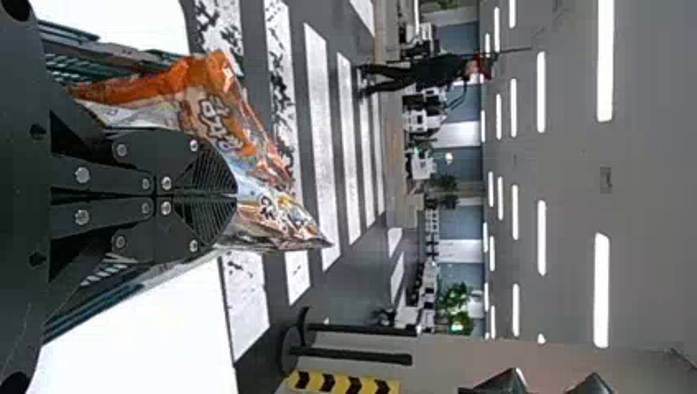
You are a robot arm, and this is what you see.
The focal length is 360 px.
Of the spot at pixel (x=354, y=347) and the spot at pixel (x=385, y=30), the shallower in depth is the spot at pixel (x=354, y=347).
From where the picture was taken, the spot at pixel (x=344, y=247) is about 4.03 m away.
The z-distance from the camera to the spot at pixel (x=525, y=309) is 7.37 m.
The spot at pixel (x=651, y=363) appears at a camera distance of 2.41 m.
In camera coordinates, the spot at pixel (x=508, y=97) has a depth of 8.56 m.
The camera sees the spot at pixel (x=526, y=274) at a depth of 7.13 m.
